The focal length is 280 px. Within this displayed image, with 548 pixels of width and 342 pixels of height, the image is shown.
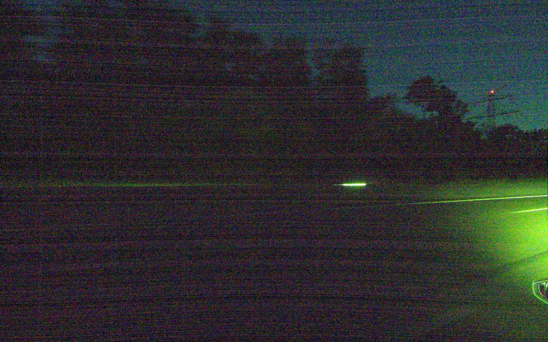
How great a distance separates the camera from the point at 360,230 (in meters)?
7.44

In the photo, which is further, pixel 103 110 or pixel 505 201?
pixel 103 110

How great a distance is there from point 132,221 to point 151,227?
115 cm

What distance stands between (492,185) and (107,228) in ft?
82.2

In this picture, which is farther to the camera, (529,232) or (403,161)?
(403,161)

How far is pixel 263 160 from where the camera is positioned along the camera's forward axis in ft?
126

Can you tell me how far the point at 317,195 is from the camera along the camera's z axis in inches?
500

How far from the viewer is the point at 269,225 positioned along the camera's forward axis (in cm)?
786

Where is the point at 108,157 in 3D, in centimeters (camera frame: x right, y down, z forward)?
(-1743, -159, 2917)

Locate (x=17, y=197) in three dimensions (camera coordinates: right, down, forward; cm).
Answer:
(-692, 63, 752)

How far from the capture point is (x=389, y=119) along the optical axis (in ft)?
148

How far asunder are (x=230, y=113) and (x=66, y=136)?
56.2ft

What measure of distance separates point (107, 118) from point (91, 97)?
16.1 ft

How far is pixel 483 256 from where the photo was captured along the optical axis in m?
5.29

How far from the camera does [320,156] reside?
136 feet

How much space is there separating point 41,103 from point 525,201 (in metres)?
56.7

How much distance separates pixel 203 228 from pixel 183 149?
25.8 metres

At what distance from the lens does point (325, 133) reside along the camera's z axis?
4500 cm

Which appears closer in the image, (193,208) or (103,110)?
(193,208)

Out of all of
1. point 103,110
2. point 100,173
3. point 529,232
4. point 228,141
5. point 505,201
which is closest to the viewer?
point 529,232

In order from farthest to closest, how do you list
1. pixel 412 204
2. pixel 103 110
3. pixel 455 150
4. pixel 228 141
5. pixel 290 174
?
1. pixel 455 150
2. pixel 103 110
3. pixel 290 174
4. pixel 228 141
5. pixel 412 204

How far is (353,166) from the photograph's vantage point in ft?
144

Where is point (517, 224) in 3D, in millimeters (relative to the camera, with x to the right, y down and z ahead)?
(7517, 1551, 8763)
